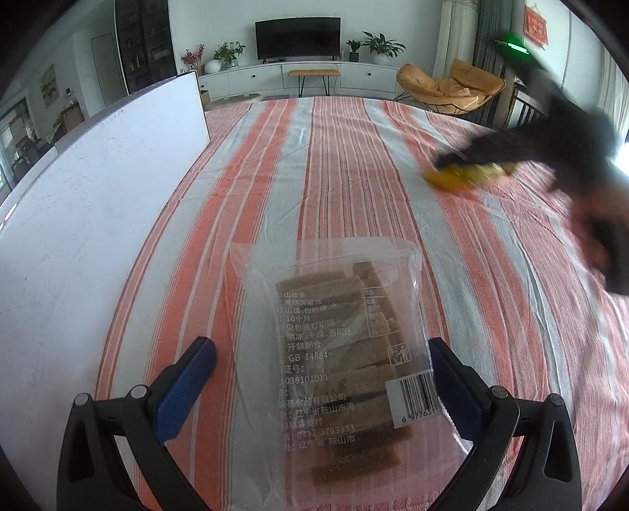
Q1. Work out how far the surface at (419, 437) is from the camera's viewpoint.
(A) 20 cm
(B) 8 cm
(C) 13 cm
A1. (B)

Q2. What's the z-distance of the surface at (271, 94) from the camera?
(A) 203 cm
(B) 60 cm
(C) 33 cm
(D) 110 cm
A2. (A)

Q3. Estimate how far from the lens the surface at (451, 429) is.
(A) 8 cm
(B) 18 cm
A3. (A)

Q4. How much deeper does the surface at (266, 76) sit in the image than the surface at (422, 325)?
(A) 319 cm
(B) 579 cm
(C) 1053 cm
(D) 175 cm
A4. (D)

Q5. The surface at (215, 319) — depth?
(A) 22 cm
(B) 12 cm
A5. (B)

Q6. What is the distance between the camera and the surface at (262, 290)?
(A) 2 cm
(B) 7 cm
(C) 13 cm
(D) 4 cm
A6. (C)

